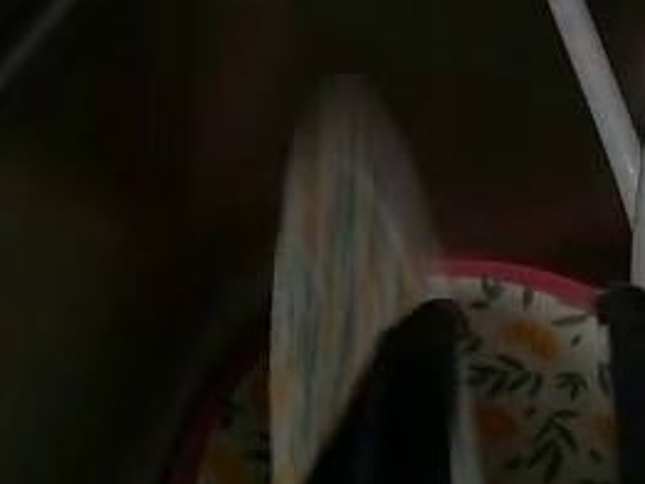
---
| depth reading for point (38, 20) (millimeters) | 258 |
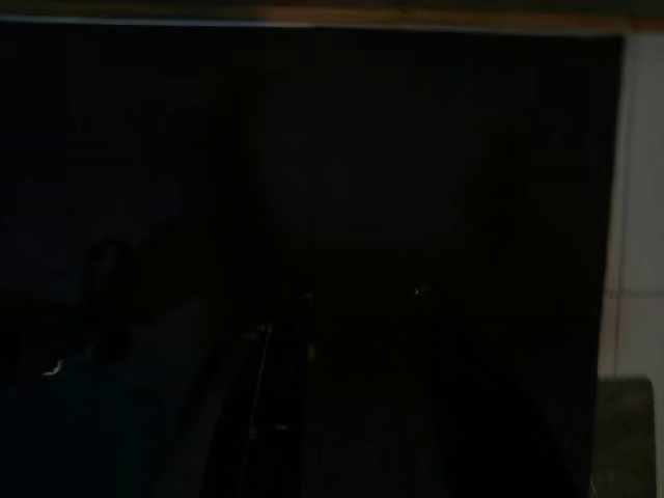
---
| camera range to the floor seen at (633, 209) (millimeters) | 654 |
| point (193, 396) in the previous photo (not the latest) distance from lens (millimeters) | 392 |
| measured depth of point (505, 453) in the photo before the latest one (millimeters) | 362 |
